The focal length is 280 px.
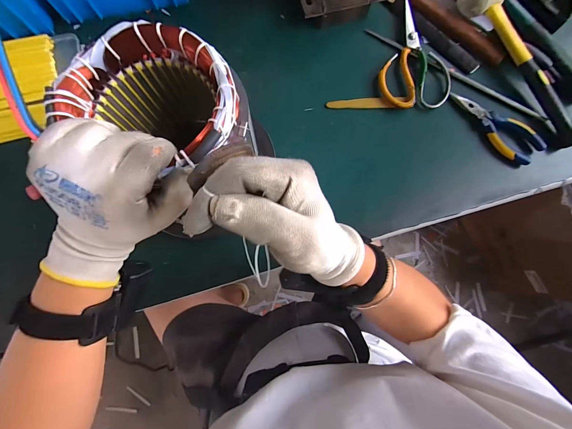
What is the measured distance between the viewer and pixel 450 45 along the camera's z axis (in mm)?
424

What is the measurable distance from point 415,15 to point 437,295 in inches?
17.03

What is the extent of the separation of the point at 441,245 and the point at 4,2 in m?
1.360

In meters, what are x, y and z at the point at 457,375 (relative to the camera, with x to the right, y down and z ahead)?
(0.146, 0.136, 0.233)

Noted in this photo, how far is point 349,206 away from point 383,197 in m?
0.050

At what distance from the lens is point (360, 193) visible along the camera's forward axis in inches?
15.85

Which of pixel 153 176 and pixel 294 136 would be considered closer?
pixel 153 176

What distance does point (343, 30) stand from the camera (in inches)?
17.20

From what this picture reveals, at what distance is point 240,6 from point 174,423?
4.267 ft

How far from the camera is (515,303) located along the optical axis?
44.03 inches

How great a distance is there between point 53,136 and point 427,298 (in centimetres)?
34.8

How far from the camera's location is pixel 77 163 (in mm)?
196

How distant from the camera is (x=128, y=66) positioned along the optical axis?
25.9 cm

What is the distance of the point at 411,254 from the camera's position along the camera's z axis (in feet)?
3.746

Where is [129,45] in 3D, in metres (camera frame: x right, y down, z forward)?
(-0.136, -0.148, 0.246)

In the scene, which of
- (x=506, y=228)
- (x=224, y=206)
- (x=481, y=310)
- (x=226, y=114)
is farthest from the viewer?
(x=481, y=310)

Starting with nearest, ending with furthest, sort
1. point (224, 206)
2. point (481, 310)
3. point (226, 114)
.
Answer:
1. point (224, 206)
2. point (226, 114)
3. point (481, 310)

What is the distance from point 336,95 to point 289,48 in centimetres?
11.1

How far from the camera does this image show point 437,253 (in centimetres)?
117.4

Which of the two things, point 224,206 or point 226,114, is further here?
point 226,114

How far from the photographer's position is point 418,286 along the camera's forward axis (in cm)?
28.3

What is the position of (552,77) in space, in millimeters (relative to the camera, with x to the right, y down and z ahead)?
(416, -214, 411)

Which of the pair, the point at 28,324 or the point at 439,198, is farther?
the point at 439,198
